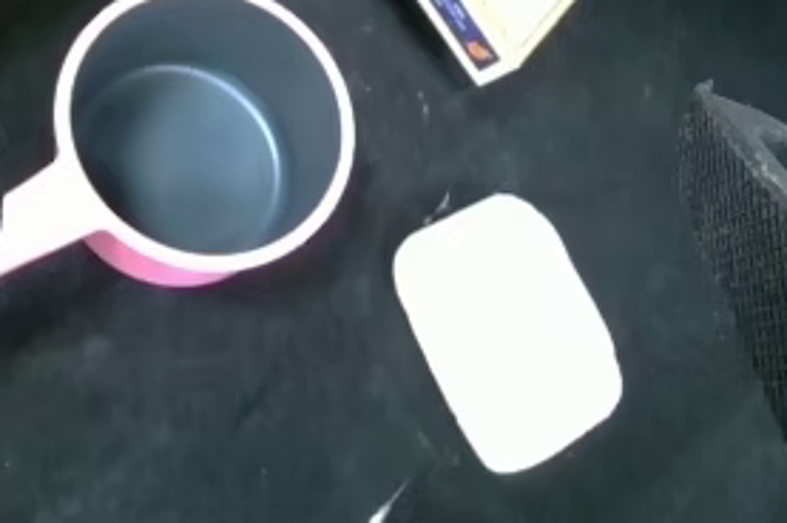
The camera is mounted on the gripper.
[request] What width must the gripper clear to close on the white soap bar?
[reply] about 2.4in
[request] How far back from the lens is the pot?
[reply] about 12.3in
